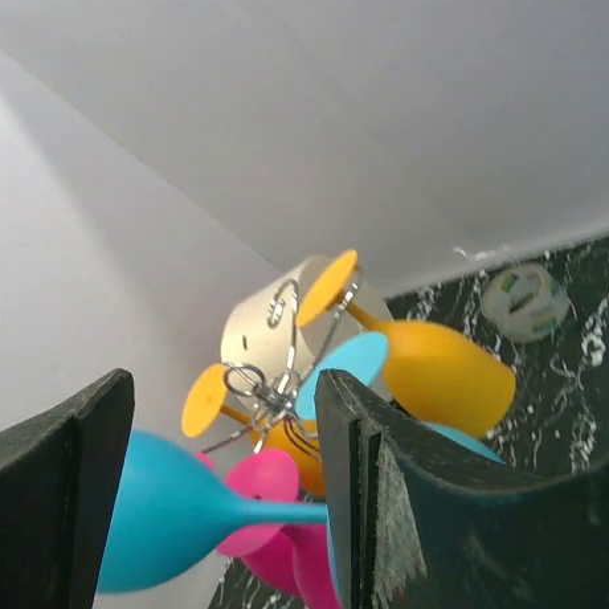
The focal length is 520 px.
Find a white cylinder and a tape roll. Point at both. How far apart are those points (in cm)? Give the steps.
White cylinder: at (258, 346), depth ~ 74.2 cm
Tape roll: at (509, 306), depth ~ 71.5 cm
Difference in the image plane ~ 35.0 cm
Depth difference = 74.2 - 71.5 = 2.7 cm
Straight-line distance = sqrt(difference in the image plane**2 + depth difference**2) = sqrt(35.0**2 + 2.7**2) = 35.1 cm
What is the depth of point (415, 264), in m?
0.929
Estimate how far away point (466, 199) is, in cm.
76.7
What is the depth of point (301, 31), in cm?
66.4
